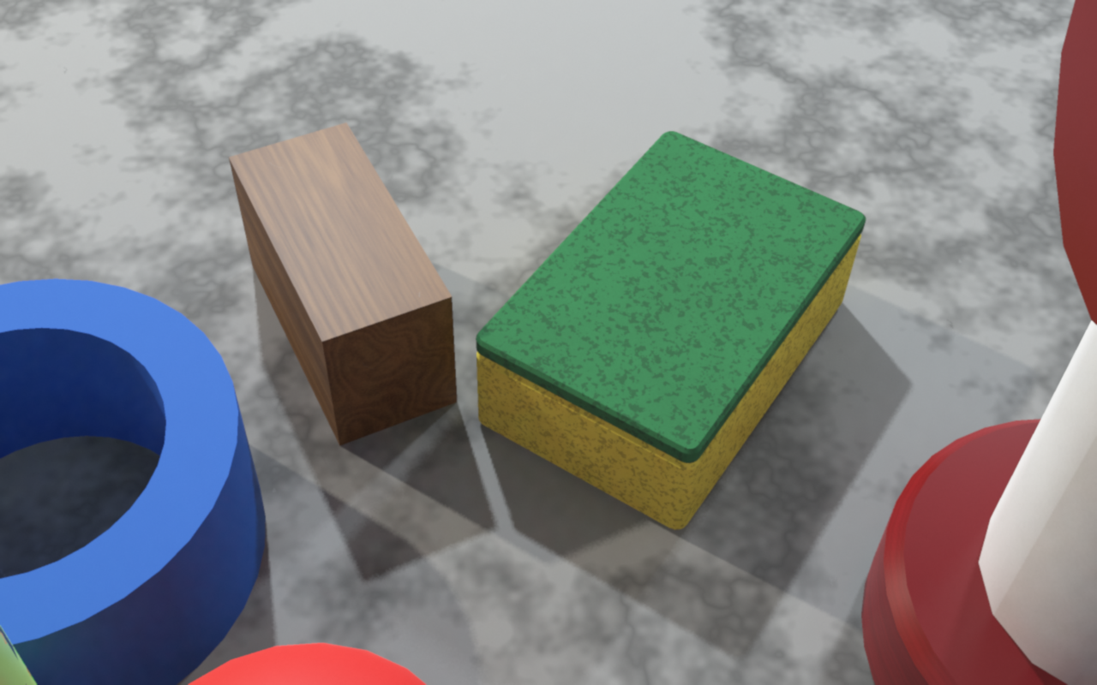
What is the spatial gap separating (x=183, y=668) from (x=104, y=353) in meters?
0.085

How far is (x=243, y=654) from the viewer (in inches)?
13.31

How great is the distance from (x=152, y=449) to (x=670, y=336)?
0.152 meters

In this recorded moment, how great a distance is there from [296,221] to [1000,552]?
20.7 centimetres

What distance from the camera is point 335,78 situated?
0.490 meters

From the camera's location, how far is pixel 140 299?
0.352m

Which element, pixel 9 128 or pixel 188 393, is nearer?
pixel 188 393

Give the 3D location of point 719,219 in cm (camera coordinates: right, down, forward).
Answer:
(5.1, -3.7, 39.0)

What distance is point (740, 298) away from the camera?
0.370m

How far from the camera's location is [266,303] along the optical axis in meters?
0.417

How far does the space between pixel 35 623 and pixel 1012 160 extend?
1.163ft

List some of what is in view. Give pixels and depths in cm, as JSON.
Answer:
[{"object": "sponge", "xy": [666, 324], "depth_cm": 36.3}]

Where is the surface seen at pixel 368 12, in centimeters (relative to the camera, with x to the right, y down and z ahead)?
(-7.1, -13.0, 51.7)

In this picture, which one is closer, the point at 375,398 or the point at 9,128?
the point at 375,398

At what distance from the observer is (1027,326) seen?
41.7 cm

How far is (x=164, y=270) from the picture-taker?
16.73 inches

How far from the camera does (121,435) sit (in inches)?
14.93

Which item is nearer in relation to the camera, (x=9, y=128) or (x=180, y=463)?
(x=180, y=463)
